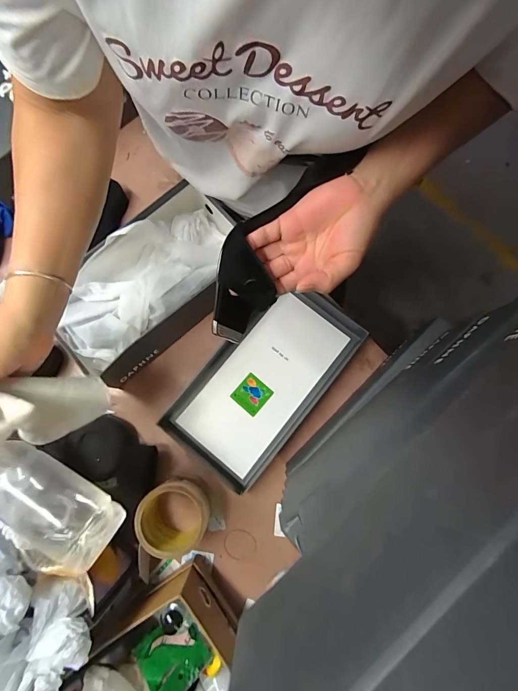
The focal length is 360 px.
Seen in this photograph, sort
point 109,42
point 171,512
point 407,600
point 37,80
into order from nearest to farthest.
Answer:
point 407,600 → point 109,42 → point 37,80 → point 171,512

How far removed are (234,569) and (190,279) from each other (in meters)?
0.418

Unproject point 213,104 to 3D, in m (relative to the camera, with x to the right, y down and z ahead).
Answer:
(-0.033, -0.178, 0.265)

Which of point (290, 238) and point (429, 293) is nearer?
point (290, 238)

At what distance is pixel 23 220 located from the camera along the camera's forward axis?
1.094ft

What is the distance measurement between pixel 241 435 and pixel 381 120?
16.96 inches

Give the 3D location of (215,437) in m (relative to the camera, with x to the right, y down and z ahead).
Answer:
(-0.066, 0.139, 0.544)

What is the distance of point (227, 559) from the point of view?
0.519m

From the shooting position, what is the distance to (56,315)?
0.364m

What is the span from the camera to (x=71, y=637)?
0.345 meters

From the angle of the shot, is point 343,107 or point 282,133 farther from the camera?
point 282,133

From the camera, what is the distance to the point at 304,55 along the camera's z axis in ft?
0.734

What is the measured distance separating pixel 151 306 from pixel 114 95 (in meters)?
0.240

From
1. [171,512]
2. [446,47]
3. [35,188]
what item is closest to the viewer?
[446,47]

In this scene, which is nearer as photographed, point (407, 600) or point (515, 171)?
point (407, 600)

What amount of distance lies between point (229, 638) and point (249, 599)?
58 millimetres

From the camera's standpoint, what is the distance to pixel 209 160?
14.90 inches

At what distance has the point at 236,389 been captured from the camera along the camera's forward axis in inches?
21.99

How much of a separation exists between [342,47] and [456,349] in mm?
269

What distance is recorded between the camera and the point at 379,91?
236 mm

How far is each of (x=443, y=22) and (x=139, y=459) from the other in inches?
21.39

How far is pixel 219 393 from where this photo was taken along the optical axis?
0.555 m

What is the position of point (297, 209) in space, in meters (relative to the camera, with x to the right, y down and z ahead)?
(0.035, -0.126, 0.332)
